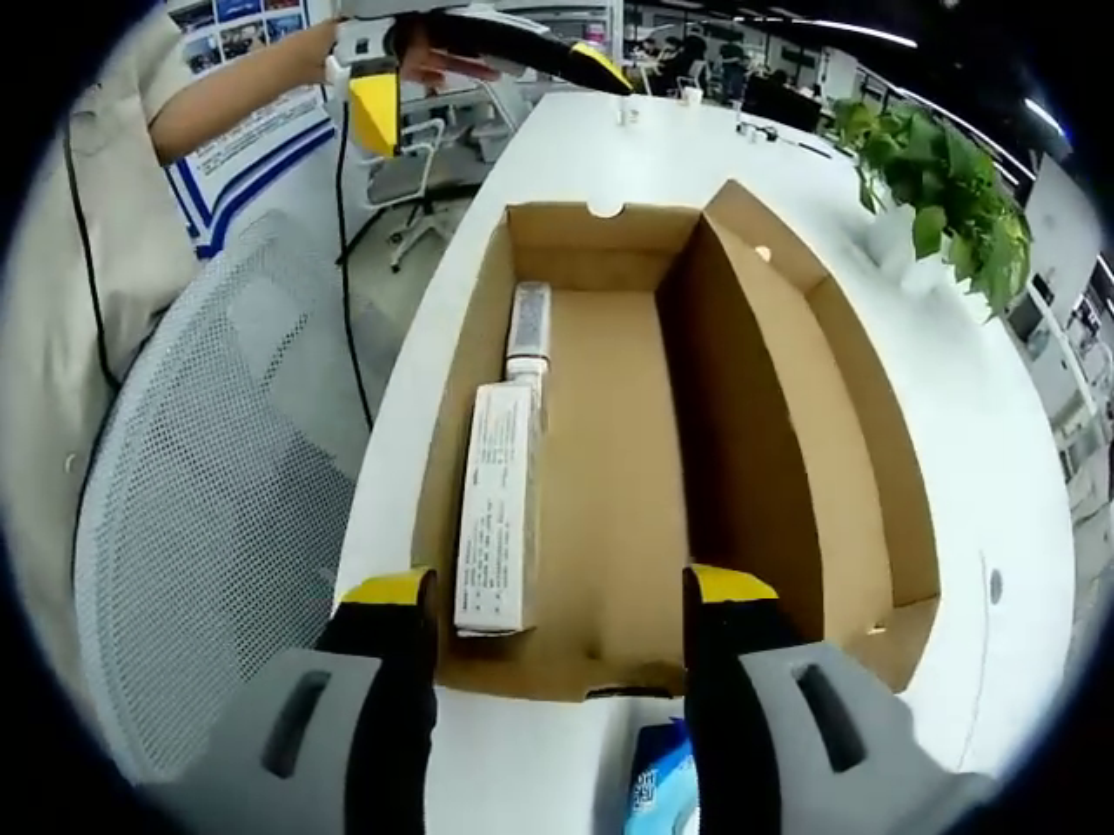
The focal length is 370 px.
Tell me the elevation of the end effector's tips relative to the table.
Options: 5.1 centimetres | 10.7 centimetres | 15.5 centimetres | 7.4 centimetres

7.4 centimetres

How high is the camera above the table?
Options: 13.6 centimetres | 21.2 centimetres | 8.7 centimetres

21.2 centimetres

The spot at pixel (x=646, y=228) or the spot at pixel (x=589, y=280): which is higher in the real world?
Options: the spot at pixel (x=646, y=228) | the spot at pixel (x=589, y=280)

the spot at pixel (x=646, y=228)

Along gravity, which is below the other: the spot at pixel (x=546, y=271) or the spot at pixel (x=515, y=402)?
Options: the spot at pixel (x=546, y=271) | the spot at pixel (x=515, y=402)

the spot at pixel (x=546, y=271)

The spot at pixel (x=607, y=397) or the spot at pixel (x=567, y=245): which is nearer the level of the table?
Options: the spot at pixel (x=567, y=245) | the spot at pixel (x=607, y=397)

the spot at pixel (x=607, y=397)

